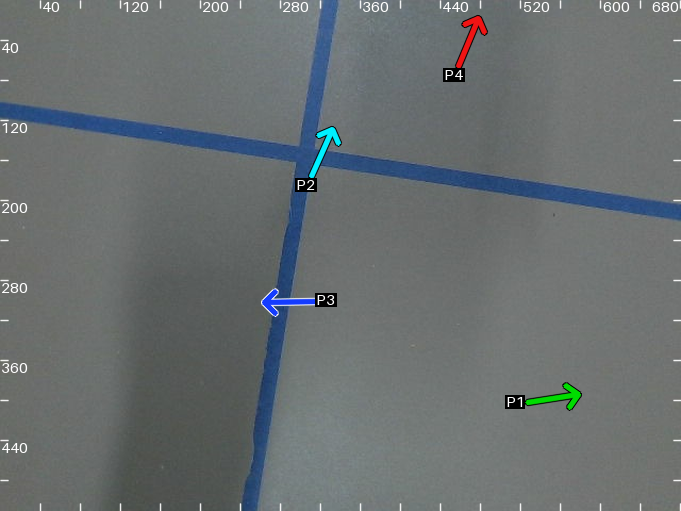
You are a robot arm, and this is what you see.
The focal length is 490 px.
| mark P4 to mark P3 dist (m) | 0.230 |
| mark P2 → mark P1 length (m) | 0.233 |
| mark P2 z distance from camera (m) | 0.316 |
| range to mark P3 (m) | 0.315 |
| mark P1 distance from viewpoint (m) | 0.316 |
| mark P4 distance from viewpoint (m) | 0.317 |
